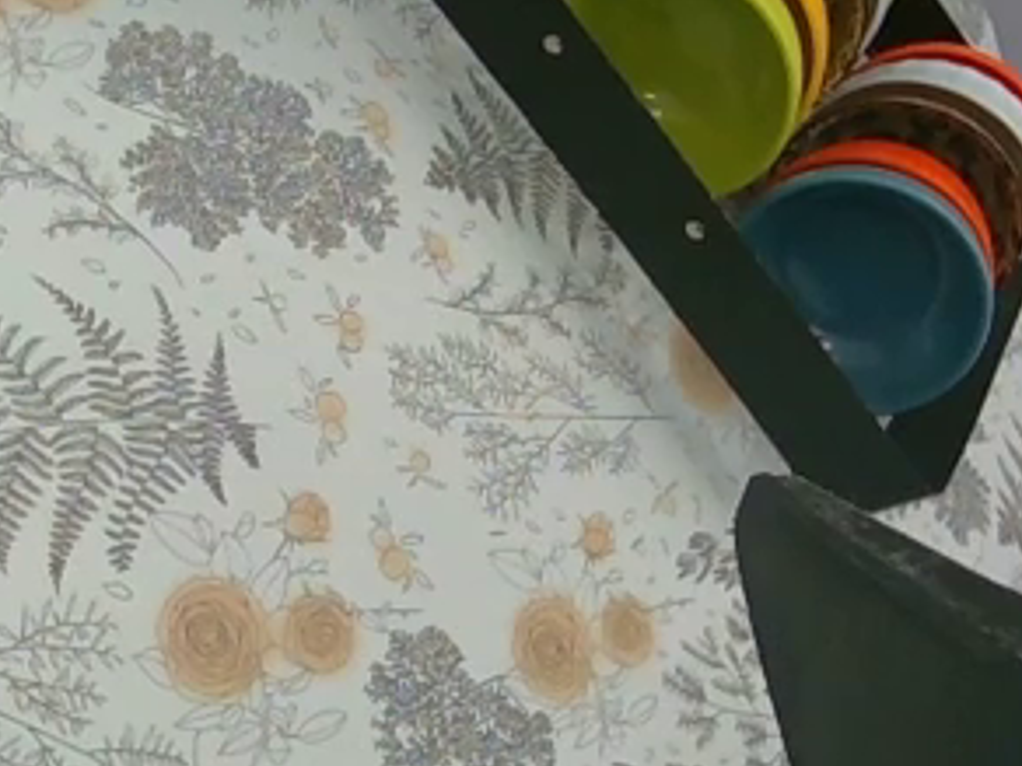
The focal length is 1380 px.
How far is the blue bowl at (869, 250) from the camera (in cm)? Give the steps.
Physical size ≈ 11.0 cm
Opposite edges: (810, 172), (962, 373)
Size in pixels = sqrt((962 - 810)^2 + (373 - 172)^2) = 252 px
Distance from the camera = focal length * physical size / size in pixels = 1380 * 11.0 / 252 = 60.2 cm
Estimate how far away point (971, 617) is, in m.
0.098
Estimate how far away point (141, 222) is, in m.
0.477
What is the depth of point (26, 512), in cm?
41.8
